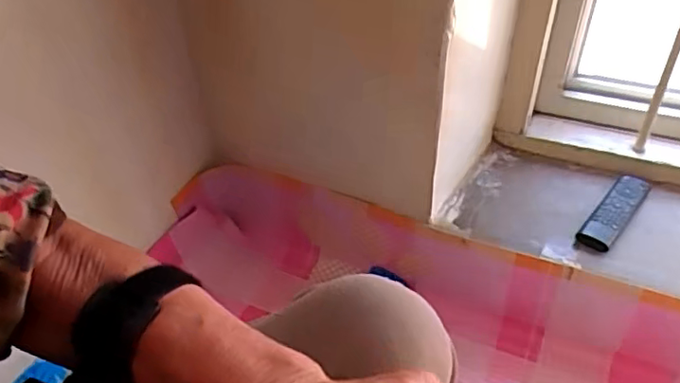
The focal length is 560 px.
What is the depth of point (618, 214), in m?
0.773
